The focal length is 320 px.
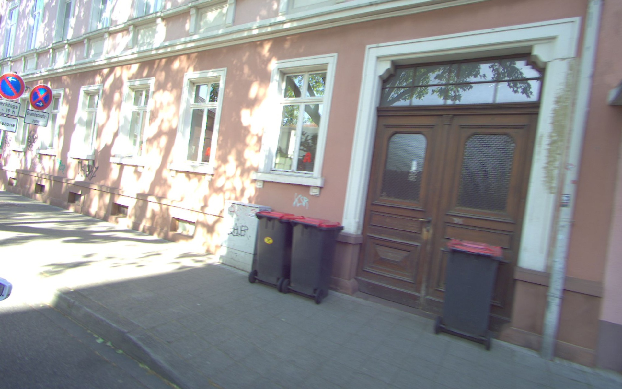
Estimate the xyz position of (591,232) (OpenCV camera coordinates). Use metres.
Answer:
(3.00, 0.30, 3.44)

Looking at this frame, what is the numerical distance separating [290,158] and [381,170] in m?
1.80

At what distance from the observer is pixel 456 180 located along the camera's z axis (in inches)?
172

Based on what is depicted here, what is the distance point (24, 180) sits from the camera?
1142cm

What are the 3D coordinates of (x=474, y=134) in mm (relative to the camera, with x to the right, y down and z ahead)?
(2170, -887, 4276)

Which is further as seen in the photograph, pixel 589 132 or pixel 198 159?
pixel 198 159

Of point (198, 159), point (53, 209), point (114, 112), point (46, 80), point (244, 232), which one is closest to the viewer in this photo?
point (244, 232)

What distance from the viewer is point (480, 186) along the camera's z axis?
423cm

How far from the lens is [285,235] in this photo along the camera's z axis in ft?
14.6

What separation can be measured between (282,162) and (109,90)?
6.34 metres

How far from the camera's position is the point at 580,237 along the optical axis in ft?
11.4

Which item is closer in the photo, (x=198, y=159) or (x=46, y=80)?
(x=198, y=159)

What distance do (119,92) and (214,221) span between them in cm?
512

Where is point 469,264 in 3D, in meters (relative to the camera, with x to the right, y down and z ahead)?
(1.69, 0.63, 3.44)

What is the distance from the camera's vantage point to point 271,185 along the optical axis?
5.72 meters

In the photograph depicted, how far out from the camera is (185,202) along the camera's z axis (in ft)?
22.6

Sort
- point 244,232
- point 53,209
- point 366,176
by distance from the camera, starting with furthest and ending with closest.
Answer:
1. point 53,209
2. point 244,232
3. point 366,176

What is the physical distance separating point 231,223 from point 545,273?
14.7 ft

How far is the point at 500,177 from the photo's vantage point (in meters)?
4.10

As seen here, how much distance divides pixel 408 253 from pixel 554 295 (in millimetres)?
1725

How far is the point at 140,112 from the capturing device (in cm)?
827

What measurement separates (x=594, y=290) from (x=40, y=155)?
14660 mm

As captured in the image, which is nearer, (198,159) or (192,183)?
(192,183)
